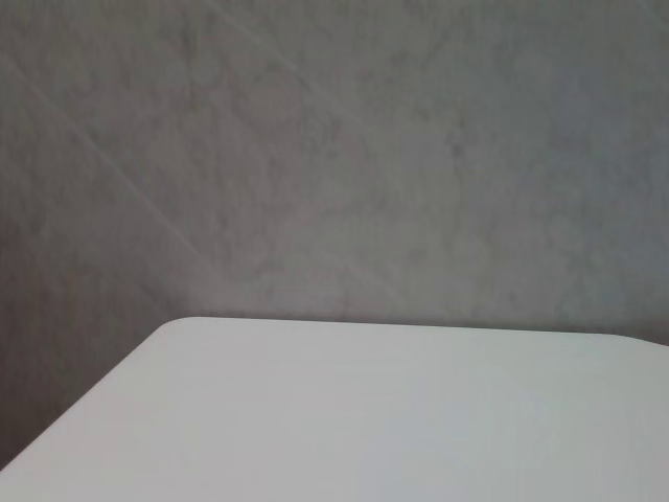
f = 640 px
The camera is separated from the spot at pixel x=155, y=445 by 0.386 m.
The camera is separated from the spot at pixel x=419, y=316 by 0.556 m.
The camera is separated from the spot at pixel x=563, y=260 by 0.522 m.
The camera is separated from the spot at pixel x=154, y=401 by 0.438 m.
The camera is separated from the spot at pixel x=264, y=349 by 0.512 m.
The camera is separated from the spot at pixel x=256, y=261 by 0.562 m.
